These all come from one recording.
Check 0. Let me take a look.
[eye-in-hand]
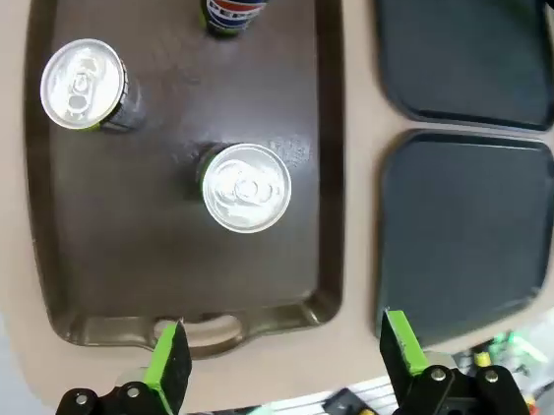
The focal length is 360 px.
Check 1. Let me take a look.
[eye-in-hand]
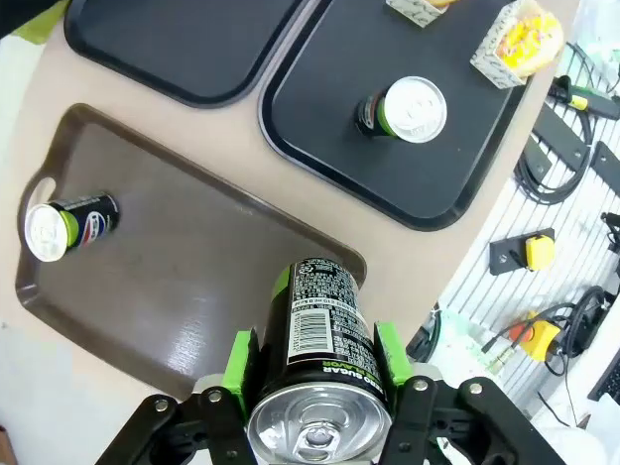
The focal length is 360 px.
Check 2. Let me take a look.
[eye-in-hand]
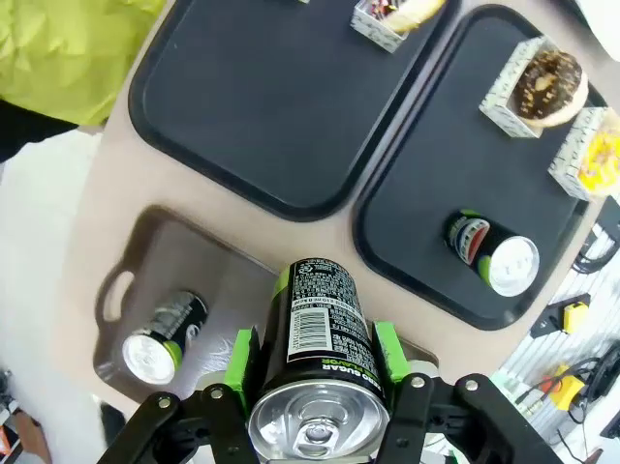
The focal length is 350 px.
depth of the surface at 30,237 I'd say 1320 mm.
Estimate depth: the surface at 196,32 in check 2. I'd say 311 mm.
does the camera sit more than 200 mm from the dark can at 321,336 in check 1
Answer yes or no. No.
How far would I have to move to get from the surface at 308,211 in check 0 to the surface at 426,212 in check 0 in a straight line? The distance is about 143 mm.
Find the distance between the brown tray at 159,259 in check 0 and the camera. The depth is 317 mm.
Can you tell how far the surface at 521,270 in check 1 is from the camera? Estimated at 600 mm.
